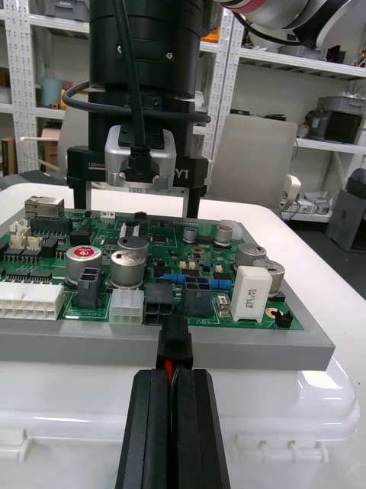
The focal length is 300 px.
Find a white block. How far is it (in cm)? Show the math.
Position in the image: (250, 290)
Opposite edges: (244, 320), (256, 266)
Span in the image = √((256 - 244)² + (320 - 266)²) = 55 px
Real span ≈ 2.5 cm
Depth = focal length · real span / span in the image = 300 · 2.5 / 55 = 13.6 cm
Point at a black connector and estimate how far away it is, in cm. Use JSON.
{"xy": [162, 299], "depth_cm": 13.5}
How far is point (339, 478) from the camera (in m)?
0.217
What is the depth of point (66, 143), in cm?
176.3
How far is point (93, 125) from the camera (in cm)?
24.0
